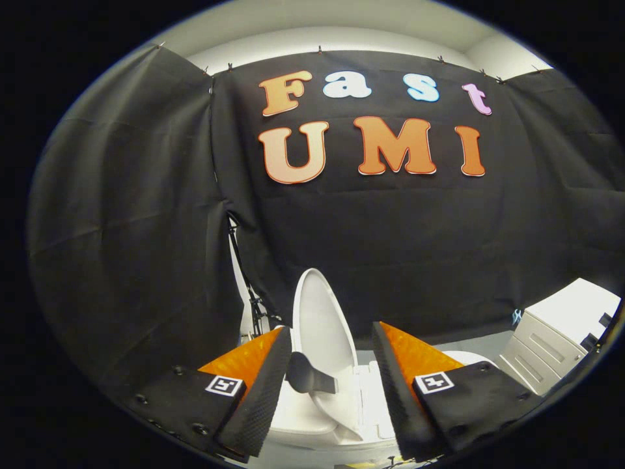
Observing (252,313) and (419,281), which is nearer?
(419,281)

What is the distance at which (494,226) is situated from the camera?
2.855ft

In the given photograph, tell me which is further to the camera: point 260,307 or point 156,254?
point 260,307

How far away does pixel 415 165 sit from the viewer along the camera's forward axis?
87.1 centimetres

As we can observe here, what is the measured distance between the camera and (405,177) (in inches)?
35.30

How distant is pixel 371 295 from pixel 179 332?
3.385 feet

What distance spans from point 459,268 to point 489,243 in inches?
10.53

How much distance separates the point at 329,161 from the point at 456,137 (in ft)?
2.33

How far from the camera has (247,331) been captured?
4.382 feet

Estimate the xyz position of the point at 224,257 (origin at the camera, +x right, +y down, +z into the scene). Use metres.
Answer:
(-0.452, 0.132, 1.006)

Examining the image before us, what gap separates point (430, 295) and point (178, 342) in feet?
4.49

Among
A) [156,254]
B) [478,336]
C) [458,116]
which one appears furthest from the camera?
[478,336]

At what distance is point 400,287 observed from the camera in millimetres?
1076

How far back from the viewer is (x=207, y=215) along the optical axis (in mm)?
900

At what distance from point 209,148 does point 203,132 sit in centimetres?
11.6

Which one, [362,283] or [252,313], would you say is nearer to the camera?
[362,283]

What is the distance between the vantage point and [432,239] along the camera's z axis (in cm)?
96.2

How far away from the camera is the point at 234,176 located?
3.220 ft

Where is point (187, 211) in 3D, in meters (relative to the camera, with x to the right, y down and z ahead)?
(-0.547, -0.116, 0.786)

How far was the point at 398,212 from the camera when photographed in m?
0.95

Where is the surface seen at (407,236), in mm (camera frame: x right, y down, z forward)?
(475, 12, 982)

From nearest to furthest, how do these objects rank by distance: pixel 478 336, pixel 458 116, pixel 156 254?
1. pixel 156 254
2. pixel 458 116
3. pixel 478 336

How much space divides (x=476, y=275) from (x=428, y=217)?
0.58 meters
